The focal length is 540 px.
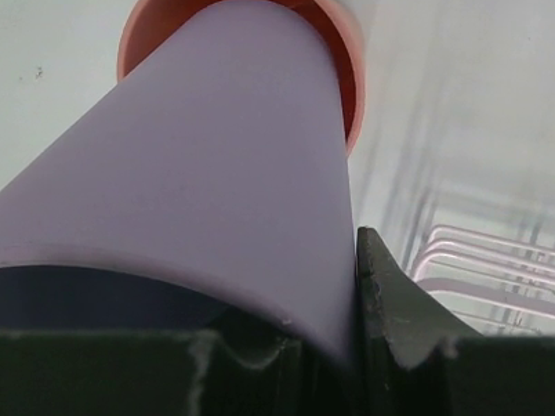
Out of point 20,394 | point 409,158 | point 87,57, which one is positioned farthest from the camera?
point 87,57

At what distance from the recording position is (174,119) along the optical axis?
4.19 inches

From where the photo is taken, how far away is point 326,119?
5.45 inches

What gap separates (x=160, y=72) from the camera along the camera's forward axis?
0.415ft

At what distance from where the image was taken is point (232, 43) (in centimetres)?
14.5

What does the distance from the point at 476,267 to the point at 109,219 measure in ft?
0.921

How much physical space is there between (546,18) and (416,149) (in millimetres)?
97

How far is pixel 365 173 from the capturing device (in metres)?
0.313

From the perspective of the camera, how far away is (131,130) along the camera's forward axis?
0.338 feet

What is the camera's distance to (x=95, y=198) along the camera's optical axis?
8.5cm

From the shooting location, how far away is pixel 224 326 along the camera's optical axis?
0.084 metres

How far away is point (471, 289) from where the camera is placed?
12.80 inches

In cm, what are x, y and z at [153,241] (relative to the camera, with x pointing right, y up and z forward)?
(-1.7, -0.4, 7.8)

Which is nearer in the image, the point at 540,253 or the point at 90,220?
the point at 90,220

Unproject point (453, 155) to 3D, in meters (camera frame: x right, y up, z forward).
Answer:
(0.100, 0.030, 0.296)

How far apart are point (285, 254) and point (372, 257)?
1.35 inches

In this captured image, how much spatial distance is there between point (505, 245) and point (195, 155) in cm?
26.2

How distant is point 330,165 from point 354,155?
193mm

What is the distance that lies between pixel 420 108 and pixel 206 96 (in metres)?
0.201

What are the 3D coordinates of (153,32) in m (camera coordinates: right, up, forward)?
(-0.041, 0.059, 0.185)

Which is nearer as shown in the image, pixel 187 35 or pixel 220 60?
pixel 220 60

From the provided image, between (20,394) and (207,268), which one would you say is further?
(207,268)

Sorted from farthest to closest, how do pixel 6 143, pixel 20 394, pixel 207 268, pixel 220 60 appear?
pixel 6 143, pixel 220 60, pixel 207 268, pixel 20 394
